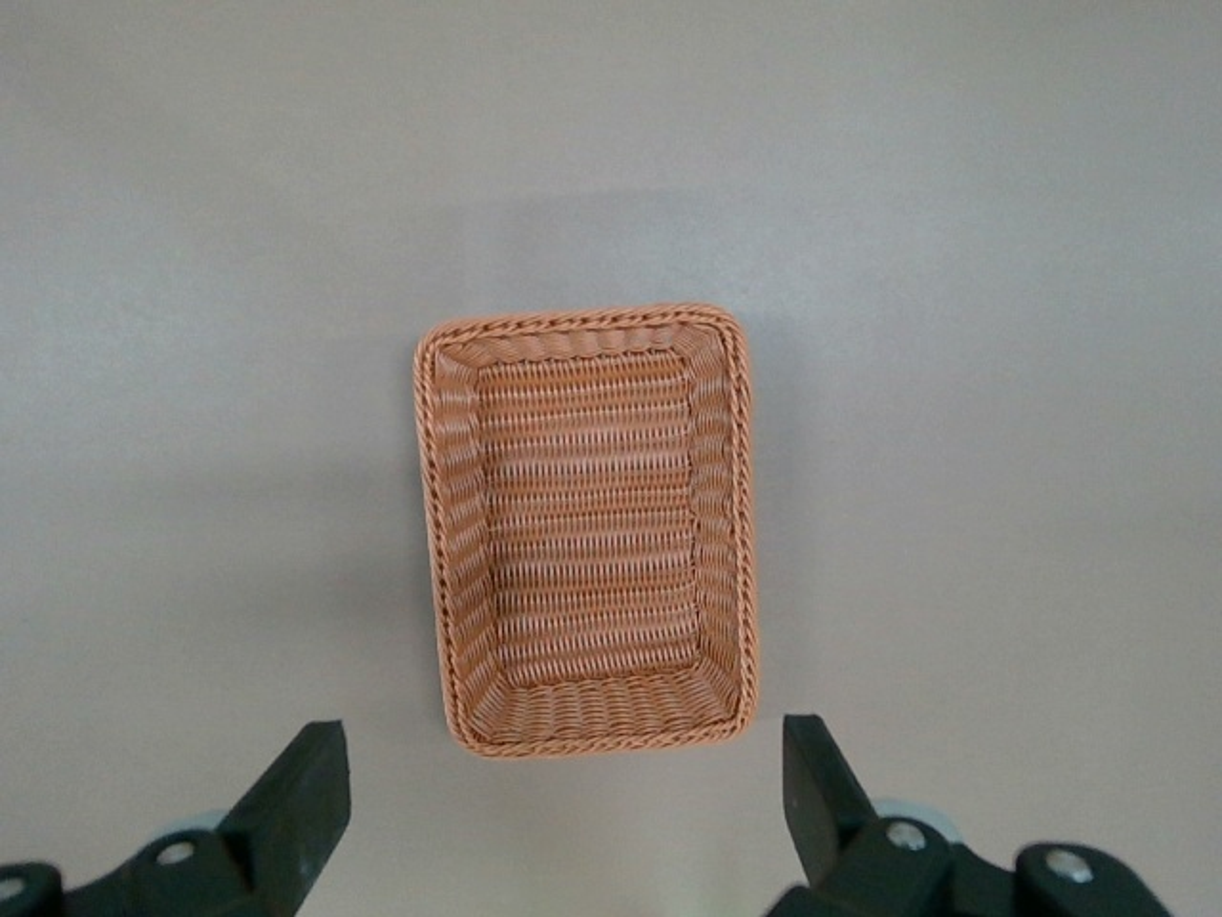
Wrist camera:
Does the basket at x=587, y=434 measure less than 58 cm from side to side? yes
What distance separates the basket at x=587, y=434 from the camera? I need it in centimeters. Around 59.0 cm.
